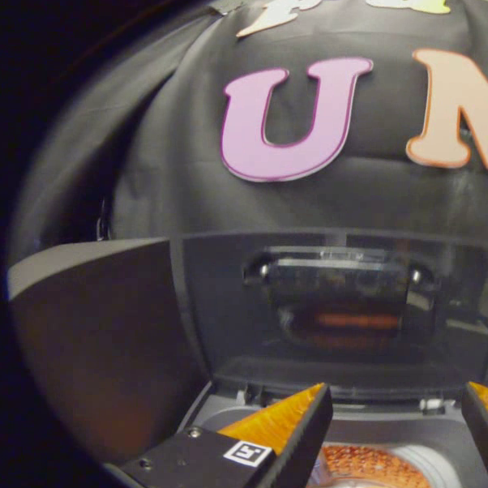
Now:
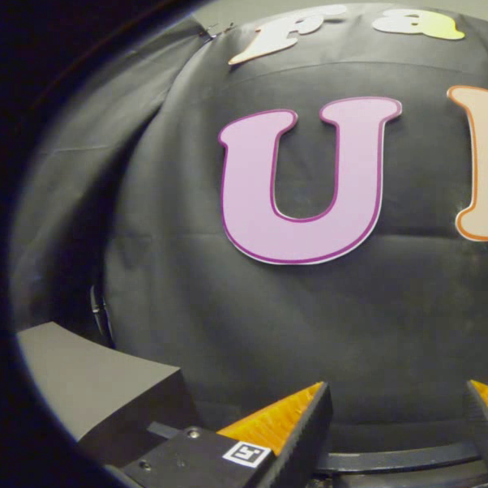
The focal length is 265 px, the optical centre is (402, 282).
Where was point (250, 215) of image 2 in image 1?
[242, 145]
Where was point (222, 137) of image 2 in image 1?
[226, 90]
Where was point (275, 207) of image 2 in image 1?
[263, 137]
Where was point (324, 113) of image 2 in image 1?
[310, 70]
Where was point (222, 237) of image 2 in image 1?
[218, 163]
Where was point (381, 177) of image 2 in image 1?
[350, 115]
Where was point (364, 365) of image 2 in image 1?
hidden
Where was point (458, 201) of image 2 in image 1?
[413, 134]
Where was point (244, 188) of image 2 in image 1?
[241, 126]
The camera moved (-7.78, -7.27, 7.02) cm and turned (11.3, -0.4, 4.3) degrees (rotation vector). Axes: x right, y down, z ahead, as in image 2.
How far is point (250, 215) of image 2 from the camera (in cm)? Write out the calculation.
In image 1: (242, 145)
Lens distortion: too large to triangulate
Depth: about 34.2 cm
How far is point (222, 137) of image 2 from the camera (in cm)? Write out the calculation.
In image 1: (226, 90)
Lens distortion: too large to triangulate
Depth: about 31.1 cm
